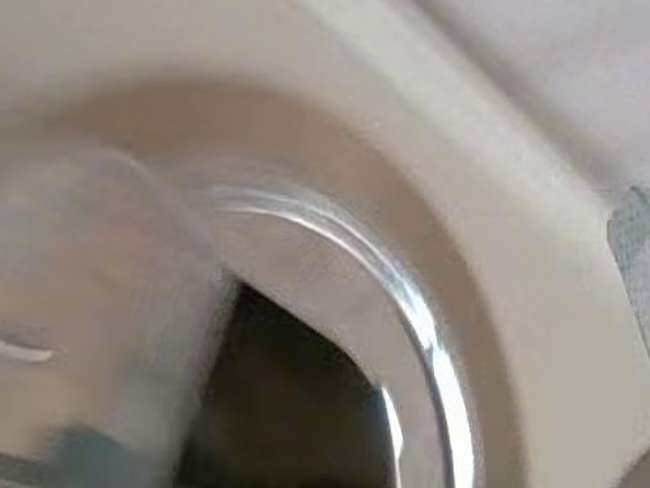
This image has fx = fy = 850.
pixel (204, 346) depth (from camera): 31 cm
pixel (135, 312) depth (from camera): 29 cm
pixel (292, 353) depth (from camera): 34 cm
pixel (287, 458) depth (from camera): 33 cm
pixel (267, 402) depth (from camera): 33 cm
